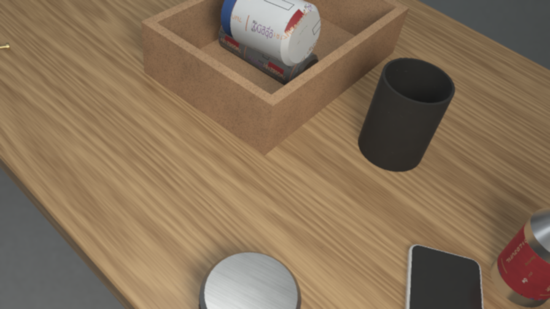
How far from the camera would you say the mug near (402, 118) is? roughly 53.2 cm
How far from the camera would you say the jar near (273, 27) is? roughly 55.7 cm
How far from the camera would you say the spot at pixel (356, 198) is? roughly 55.3 cm
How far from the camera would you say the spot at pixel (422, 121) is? roughly 53.1 cm
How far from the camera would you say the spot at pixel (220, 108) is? roughly 58.5 cm
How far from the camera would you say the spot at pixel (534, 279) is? roughly 45.8 cm
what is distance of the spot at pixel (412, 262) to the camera roughly 49.6 cm
